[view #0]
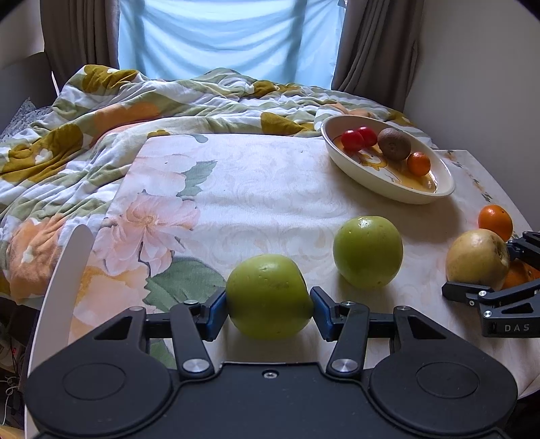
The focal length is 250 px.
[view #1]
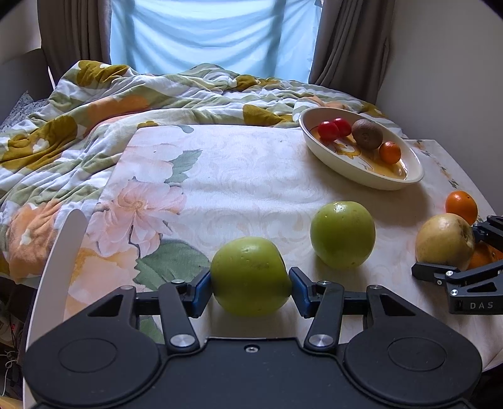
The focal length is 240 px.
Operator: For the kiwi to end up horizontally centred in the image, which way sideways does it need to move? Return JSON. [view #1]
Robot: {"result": "left"}
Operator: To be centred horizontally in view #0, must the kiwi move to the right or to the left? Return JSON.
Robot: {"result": "left"}
